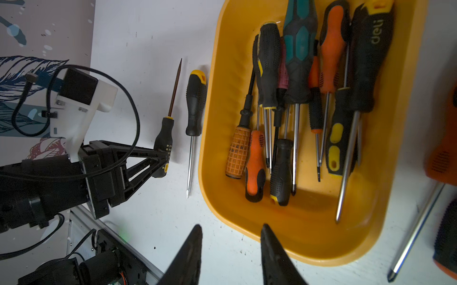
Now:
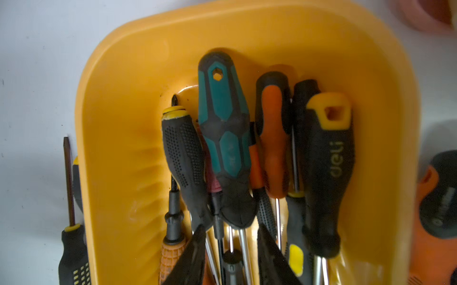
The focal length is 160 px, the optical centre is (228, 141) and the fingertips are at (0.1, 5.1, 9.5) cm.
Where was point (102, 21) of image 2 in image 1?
out of view
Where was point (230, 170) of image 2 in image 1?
[299, 56]
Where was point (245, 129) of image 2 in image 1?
[314, 30]
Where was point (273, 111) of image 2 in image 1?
[335, 22]
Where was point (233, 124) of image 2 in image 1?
[308, 22]
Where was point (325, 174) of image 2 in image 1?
[367, 43]
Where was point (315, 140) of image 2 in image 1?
[362, 21]
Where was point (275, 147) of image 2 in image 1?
[332, 50]
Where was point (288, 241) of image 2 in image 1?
[332, 124]
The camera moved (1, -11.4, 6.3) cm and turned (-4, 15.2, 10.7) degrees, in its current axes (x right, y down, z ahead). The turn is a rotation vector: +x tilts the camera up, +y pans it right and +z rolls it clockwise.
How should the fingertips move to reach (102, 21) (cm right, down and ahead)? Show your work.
Match in image 1: out of view, so can't triangulate
Estimated depth ≈ 16.0 cm
Right of the camera ≈ -12.5 cm
Down from the camera ≈ -11.2 cm
Offset = (right, down, depth) - fingertips = (-12.5, -11.2, 16.0) - (0.1, 5.1, 9.5) = (-12.6, -16.3, 6.5) cm
Between the fingers? no
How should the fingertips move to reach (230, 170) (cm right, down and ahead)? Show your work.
Match in image 1: (299, 56)
Lens distortion: small, but non-square pixels can throw off triangulation
Estimated depth ≈ 9.8 cm
Right of the camera = (x - centre x) × depth / focal length = (230 - 228) × 9.8 / 160 = 0.1 cm
Down from the camera = (y - centre y) × depth / focal length = (170 - 141) × 9.8 / 160 = 1.8 cm
Offset = (right, down, depth) - fingertips = (0.1, 1.8, 9.8) - (0.1, 5.1, 9.5) = (0.0, -3.3, 0.3) cm
Between the fingers? no
